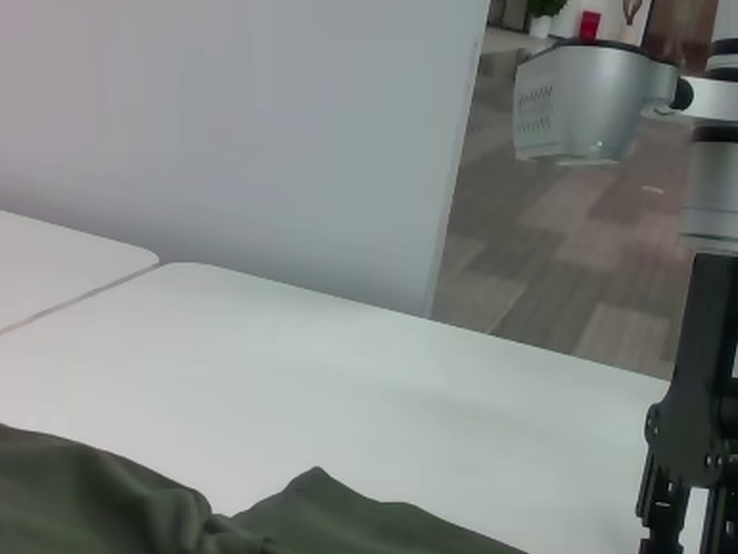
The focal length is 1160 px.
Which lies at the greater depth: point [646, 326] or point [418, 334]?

point [646, 326]

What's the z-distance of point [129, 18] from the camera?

89.7 cm

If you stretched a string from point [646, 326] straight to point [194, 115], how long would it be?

249.5 cm

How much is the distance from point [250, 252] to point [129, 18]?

19.4 cm

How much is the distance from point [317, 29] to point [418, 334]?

23.6 cm

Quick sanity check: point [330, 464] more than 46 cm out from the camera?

yep

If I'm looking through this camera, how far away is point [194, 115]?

90.4 cm

